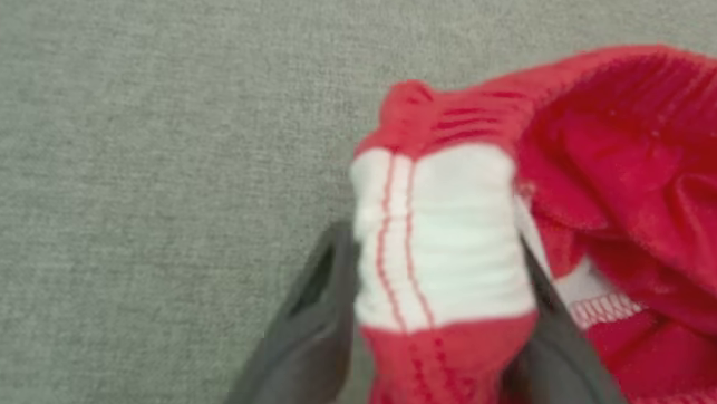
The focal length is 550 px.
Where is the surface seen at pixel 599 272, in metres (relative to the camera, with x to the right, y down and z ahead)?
(0.056, 0.017, 0.126)

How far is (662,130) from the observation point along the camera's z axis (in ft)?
0.36

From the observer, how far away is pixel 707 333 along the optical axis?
0.12 meters

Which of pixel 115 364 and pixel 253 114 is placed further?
pixel 253 114

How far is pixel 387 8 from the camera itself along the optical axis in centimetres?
17.4

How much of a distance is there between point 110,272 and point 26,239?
0.066ft

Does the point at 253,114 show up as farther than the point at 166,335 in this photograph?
Yes

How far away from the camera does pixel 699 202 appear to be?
11.6cm

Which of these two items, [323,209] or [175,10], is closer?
[323,209]

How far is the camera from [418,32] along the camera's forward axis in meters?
0.17

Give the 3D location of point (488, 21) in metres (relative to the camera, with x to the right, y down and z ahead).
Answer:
(0.044, -0.061, 0.177)

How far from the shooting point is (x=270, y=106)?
0.484ft

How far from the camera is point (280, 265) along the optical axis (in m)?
0.13

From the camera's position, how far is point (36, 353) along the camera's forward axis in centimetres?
11.2

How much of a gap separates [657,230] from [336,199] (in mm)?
74

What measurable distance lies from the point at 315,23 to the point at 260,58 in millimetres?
23

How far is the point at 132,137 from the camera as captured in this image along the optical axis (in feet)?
0.45

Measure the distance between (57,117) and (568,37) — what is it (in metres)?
0.15

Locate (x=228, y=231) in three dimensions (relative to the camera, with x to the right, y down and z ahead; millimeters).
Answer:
(-29, 6, 128)

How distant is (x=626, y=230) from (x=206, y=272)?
3.60 inches
